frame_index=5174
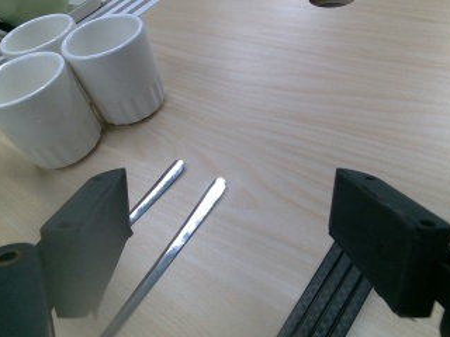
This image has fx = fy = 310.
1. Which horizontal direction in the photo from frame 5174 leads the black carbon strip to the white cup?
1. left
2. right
1
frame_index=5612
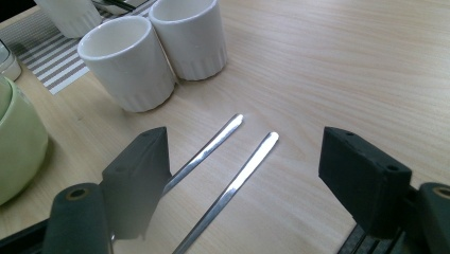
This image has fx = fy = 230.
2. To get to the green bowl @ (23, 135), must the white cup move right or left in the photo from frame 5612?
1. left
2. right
1
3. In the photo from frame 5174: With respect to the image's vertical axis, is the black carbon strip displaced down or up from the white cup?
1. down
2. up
1
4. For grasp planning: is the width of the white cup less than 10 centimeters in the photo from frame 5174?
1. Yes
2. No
1
